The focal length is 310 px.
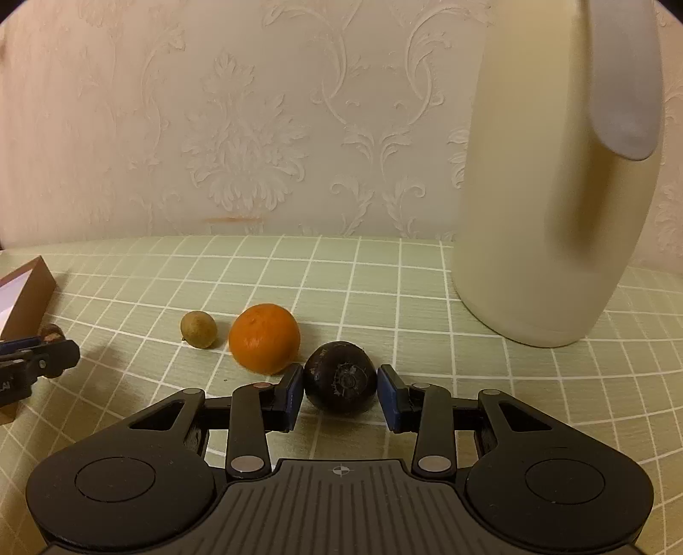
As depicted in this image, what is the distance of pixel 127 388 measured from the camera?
188 millimetres

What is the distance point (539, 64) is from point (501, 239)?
102mm

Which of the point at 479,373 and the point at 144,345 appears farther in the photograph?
the point at 144,345

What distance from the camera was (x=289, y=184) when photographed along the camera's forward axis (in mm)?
300

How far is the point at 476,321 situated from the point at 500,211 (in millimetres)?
87

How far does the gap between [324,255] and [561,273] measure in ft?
0.63

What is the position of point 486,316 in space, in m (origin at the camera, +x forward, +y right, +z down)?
(0.202, 0.104, 0.015)

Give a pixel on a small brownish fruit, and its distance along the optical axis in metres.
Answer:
(199, 329), 0.200 metres

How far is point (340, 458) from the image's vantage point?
0.15 m

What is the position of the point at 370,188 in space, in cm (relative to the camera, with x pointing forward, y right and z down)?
(28.8, 3.3, -10.0)

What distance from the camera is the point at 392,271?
10.21 inches

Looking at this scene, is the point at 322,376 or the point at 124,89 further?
the point at 124,89

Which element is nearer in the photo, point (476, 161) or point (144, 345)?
point (476, 161)

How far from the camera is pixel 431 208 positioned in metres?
0.29

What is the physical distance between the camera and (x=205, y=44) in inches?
8.19

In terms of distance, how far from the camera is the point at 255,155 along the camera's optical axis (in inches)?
11.14

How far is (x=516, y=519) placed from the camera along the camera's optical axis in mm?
37

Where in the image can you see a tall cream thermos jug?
(551, 171)

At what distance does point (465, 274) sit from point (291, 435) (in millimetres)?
155
